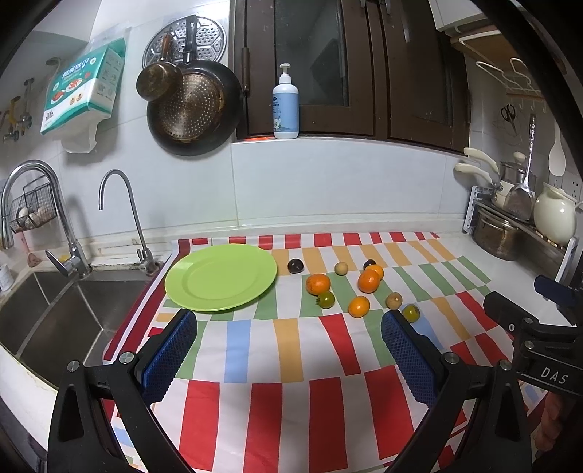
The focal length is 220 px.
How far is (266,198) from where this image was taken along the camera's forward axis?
0.51 m

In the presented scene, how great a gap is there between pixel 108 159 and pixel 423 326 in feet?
2.53

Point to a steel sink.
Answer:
[43,312]

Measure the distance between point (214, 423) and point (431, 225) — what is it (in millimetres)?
686

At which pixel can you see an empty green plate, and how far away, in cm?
[218, 278], 41.0 cm

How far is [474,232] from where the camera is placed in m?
0.54

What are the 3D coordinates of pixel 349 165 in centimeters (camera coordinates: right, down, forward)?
(14.4, -19.4, 49.1)

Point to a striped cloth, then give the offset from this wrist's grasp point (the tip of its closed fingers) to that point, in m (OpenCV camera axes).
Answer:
[291, 364], offset (0.003, 0.110, 0.121)

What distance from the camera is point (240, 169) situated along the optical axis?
474 mm

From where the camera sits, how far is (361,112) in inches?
19.31

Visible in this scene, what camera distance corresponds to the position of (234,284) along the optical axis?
0.39 metres

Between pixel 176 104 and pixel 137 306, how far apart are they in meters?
0.41

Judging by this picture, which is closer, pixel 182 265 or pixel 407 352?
pixel 407 352

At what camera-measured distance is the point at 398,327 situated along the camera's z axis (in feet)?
0.29

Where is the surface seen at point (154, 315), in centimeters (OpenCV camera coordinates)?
(-22.8, 11.6, 31.8)

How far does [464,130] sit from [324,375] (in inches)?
32.53

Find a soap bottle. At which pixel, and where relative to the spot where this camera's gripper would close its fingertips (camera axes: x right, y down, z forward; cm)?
(286, 106), offset (-0.5, -34.3, 29.0)

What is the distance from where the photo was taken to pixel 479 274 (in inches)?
14.52

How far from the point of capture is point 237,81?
0.36 m

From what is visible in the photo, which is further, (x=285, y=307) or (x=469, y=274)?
(x=469, y=274)

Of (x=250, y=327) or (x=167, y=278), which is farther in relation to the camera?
(x=167, y=278)
